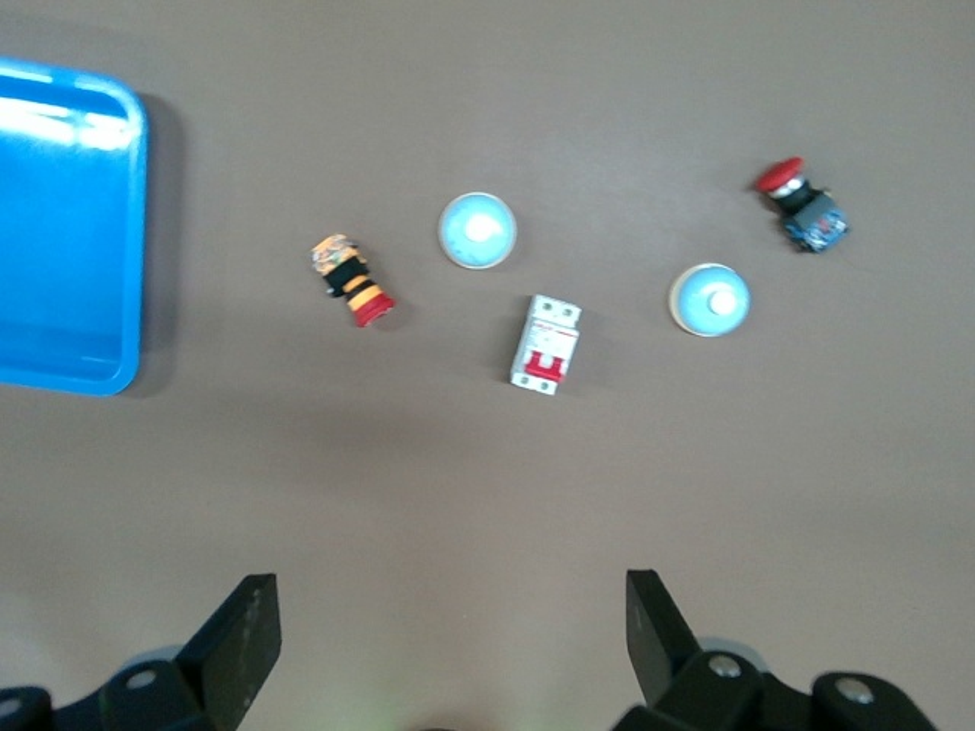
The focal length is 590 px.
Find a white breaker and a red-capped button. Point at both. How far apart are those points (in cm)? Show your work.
White breaker: pixel (550, 335), depth ≈ 46.6 cm
Red-capped button: pixel (783, 171), depth ≈ 47.9 cm
Gap in the image plane ≈ 23.5 cm
Depth gap = 47.9 - 46.6 = 1.3 cm
Straight-line distance = √(gap in the image plane² + depth gap²) = √(23.5² + 1.3²) = 23.5 cm
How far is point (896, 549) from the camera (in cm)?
57.1
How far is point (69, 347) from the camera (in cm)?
52.6
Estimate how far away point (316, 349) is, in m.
0.532
